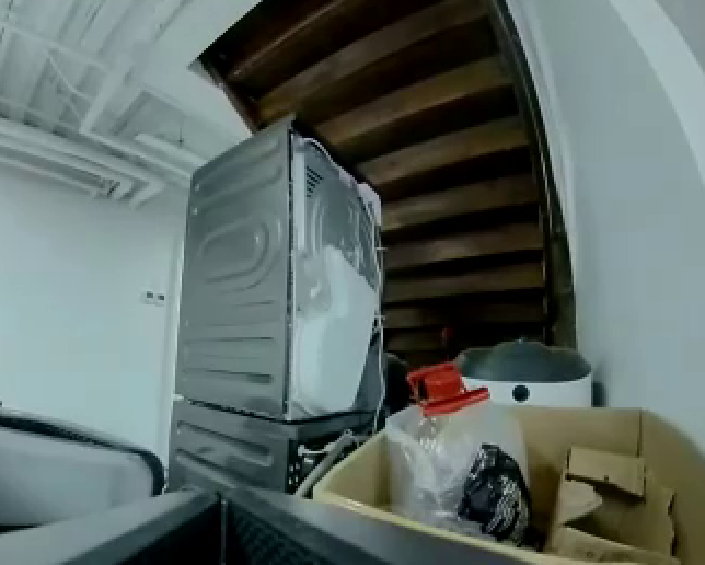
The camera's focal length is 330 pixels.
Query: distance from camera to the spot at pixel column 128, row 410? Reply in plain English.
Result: The depth is 6.5 ft.
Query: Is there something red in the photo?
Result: Yes, there is.
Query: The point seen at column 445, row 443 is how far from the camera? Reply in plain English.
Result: It's 1.7 ft away.
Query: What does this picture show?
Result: A room with white walls where large grey metal appliances are stacked beside the underside of a dark wooden staircase, with a cardboard box of packaging and plastic bags in front.
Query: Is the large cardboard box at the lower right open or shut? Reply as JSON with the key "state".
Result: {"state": "open"}
